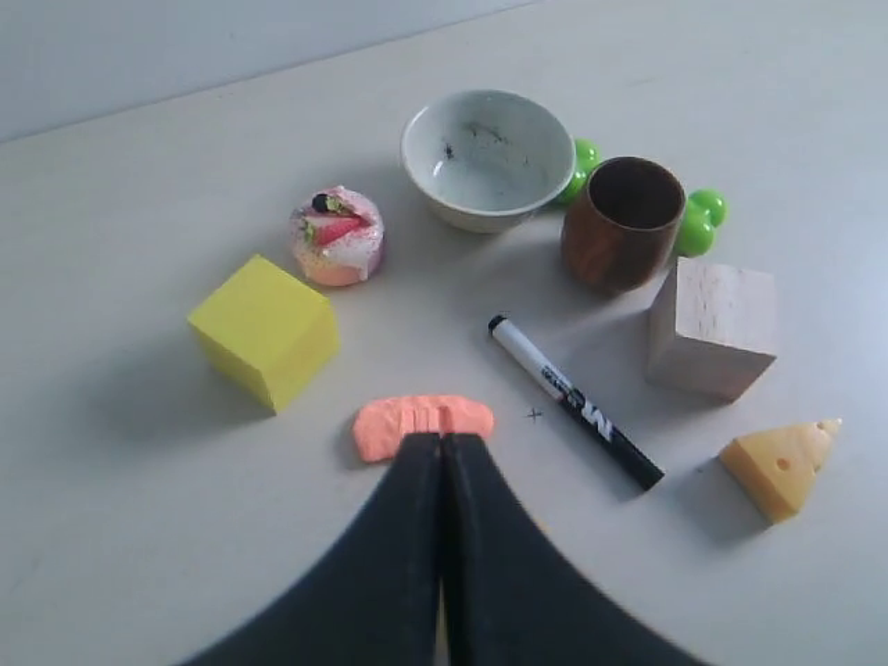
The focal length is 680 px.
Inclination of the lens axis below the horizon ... 59°
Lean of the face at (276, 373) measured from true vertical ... 0°
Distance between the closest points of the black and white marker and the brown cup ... 5.5 centimeters
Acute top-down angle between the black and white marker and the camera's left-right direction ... 50°
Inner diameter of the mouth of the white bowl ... 11.8 centimeters
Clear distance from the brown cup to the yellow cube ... 16.3 centimeters
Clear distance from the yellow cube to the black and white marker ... 10.1 centimeters
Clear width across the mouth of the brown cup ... 6.1 centimeters
